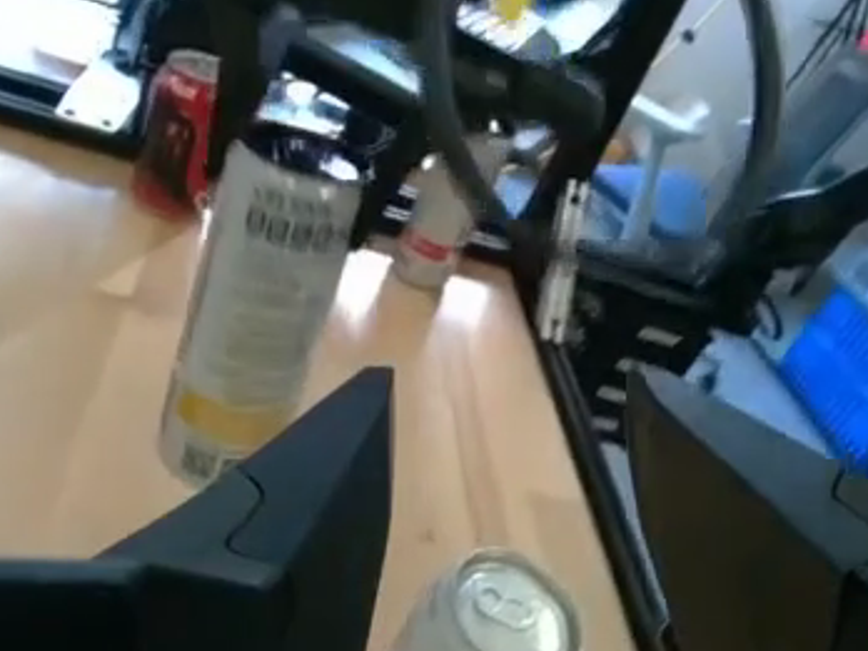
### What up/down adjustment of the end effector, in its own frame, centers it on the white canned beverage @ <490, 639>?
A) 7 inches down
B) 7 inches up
A

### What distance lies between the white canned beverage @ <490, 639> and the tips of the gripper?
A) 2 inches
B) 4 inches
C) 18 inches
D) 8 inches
D

